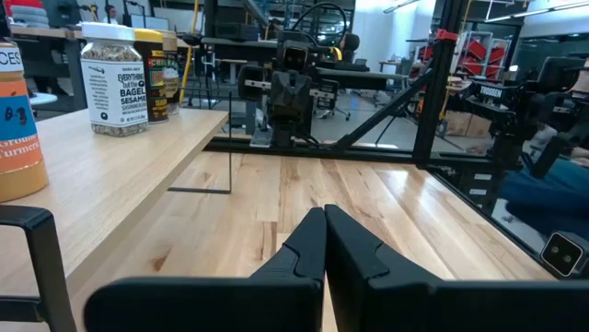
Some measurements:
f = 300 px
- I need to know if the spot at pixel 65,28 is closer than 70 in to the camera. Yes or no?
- No
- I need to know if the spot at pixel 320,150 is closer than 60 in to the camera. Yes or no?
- Yes
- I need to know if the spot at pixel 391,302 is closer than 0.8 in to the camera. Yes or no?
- No
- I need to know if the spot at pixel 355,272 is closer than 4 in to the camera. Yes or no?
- Yes
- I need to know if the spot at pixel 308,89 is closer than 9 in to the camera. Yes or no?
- No
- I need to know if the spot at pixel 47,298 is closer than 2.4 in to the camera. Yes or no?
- No
